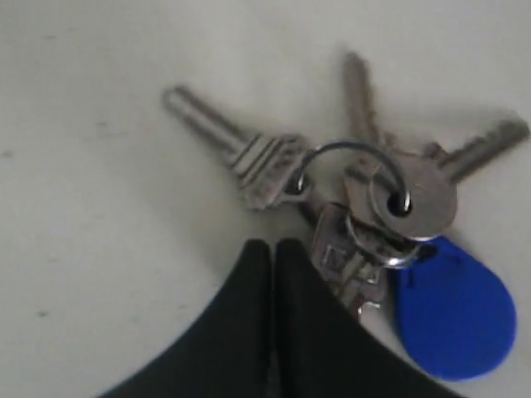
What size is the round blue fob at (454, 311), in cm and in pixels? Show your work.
Actual size ≈ 3.0 cm
Edge pixels: (408, 351), (496, 276)
Size in the image = √((496 - 408)² + (351 - 276)²) = 116 px
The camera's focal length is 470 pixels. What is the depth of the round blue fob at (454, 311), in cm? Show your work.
Depth = focal length · actual size / size in the image = 470 · 3.0 / 116 = 12.2 cm
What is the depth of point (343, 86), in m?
0.140
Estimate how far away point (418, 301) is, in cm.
12.1
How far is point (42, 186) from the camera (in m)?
0.133
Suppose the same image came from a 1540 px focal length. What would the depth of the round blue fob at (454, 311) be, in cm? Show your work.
Depth = focal length · actual size / size in the image = 1540 · 3.0 / 116 = 39.8 cm
